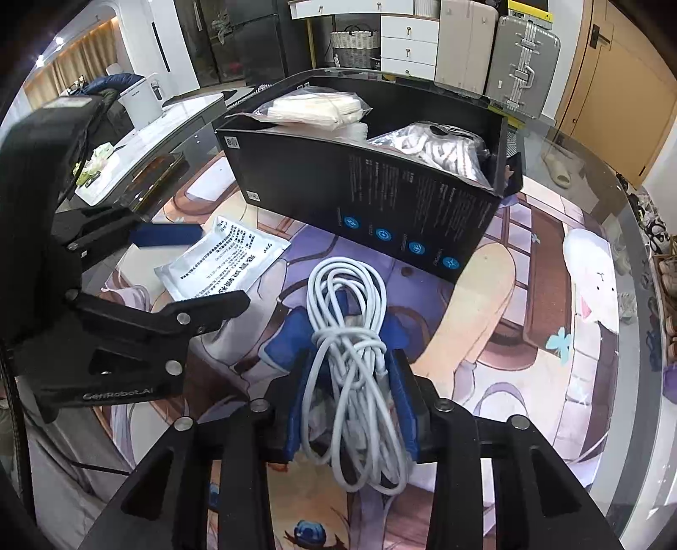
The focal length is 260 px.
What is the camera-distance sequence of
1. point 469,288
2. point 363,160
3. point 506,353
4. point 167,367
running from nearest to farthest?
point 167,367 → point 363,160 → point 506,353 → point 469,288

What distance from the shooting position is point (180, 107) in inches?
26.16

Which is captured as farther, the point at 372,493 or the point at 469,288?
the point at 469,288

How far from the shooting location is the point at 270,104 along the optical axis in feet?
0.481

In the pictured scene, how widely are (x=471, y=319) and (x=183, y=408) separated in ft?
0.600

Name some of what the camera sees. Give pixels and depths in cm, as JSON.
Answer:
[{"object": "black box", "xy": [372, 191], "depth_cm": 12.4}, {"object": "printed mat", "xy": [529, 296], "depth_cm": 14.7}]

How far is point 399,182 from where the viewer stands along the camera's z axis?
11.2cm

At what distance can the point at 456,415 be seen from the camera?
0.071 meters

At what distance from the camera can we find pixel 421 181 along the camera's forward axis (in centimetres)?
10.5

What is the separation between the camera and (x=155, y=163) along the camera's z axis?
0.248 metres

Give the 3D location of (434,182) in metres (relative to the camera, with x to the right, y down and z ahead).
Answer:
(0.036, -0.048, 0.102)

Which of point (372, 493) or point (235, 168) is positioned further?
point (235, 168)

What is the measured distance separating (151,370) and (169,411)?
0.068 meters

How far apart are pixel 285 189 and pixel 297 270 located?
54mm

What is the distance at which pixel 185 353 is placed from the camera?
0.318 feet

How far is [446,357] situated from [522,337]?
5.5 cm

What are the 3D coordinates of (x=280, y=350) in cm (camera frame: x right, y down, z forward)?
(-3.9, 3.2, 13.9)

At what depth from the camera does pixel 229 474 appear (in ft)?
0.154
